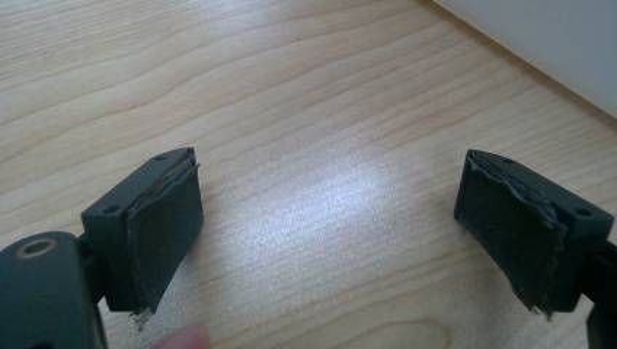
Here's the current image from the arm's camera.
From the camera's point of view, is the bin at (553,44) more than 0.083 m away? Return a boolean.
true
Estimate how far from the lens the surface at (387,165) is. Report lengths in metres.
0.125 m
what is distance of the surface at (479,70) to the camera
Report lengths in metres.
0.146 m
Looking at this photo, what's the depth of the surface at (303,256) (metres)?
0.110 m
Taking depth into account, what's the distance between the bin at (553,44) and the surface at (303,256) (metres)?
0.135 m
The surface at (255,103) to the surface at (274,262), how far (metres)?
0.067 m
The surface at (255,103) or the surface at (274,262), which one's closer?
the surface at (274,262)
